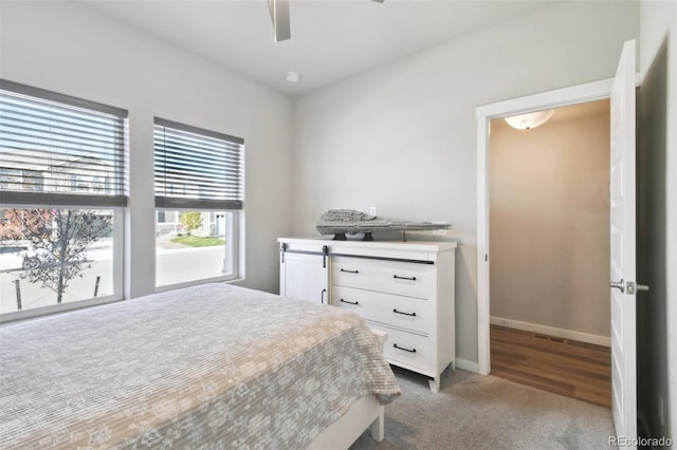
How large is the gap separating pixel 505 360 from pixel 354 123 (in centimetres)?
252

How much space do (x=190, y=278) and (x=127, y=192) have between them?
0.91m

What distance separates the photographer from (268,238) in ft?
10.8

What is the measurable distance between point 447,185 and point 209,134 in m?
2.12

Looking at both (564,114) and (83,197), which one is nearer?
(83,197)

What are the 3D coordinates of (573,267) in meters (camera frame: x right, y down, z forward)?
(2.33, 0.42, 3.05)

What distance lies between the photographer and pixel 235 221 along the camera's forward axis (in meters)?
3.10

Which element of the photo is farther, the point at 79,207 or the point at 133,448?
the point at 79,207

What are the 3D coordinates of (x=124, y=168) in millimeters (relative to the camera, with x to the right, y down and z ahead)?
(-1568, -414, 2264)

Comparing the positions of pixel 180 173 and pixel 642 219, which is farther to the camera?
pixel 180 173

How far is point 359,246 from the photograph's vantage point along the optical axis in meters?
2.40

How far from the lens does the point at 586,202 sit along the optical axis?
300cm

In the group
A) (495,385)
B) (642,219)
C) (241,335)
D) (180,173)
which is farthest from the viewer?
(180,173)

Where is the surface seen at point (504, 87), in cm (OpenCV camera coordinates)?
(122, -102, 228)

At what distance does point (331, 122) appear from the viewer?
3.24 metres

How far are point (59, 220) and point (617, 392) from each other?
3465mm

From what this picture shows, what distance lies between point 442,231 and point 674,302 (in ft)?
4.72

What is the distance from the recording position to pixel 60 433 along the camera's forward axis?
69cm

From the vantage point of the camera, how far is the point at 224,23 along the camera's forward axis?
2.24m

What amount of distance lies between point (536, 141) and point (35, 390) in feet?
13.2

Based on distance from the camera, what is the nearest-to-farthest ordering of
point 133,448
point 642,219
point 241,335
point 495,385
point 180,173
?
point 133,448, point 241,335, point 642,219, point 495,385, point 180,173

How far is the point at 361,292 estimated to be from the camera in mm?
2406

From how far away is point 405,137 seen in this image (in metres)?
2.73
